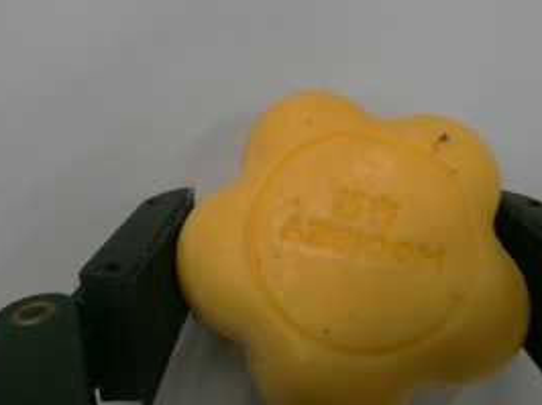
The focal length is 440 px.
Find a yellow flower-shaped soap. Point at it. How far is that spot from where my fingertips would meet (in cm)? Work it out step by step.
Where the fingertips would meet: pixel (329, 222), depth: about 11.4 cm
Yellow flower-shaped soap: pixel (347, 269), depth: about 6.7 cm
Ahead = object depth - fingertip depth = 6.7 - 11.4 = -4.7 cm
Right of the fingertips: about -0.1 cm
Down from the fingertips: about 0.4 cm
Straight-line distance = sqrt(ahead^2 + right^2 + down^2) = sqrt((-4.7)^2 + (-0.1)^2 + 0.4^2) = 4.7 cm
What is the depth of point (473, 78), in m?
0.126
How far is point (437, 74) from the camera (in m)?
0.126
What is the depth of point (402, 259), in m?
0.067
